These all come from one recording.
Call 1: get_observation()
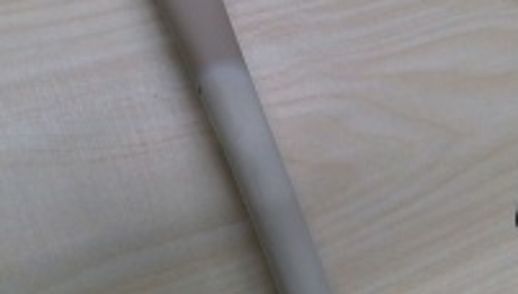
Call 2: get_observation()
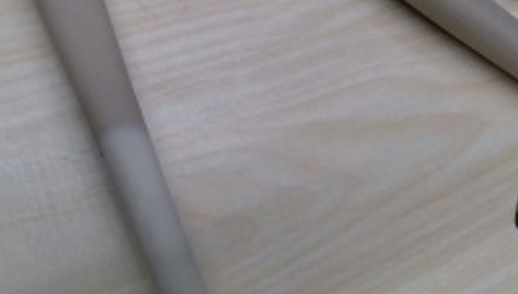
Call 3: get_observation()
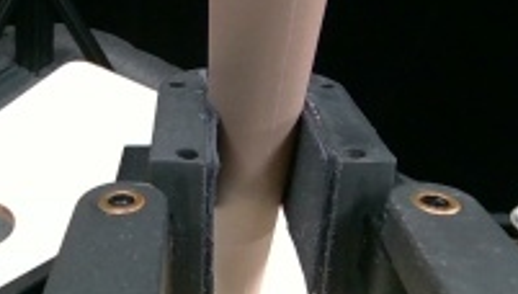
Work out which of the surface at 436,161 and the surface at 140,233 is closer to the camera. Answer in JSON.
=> {"result": "surface at 140,233"}
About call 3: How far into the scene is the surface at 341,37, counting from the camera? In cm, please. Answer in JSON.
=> {"result_cm": 133.2}
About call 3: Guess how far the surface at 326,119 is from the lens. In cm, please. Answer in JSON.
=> {"result_cm": 9.4}
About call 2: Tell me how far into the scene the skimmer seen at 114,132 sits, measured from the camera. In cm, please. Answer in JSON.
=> {"result_cm": 16.7}
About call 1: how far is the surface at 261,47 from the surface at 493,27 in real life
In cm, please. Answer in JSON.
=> {"result_cm": 8.5}
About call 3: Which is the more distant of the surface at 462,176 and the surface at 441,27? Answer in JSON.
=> {"result": "surface at 462,176"}
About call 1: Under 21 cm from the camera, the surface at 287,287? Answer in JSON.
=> {"result": true}
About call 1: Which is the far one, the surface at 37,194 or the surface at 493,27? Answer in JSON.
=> {"result": "surface at 493,27"}
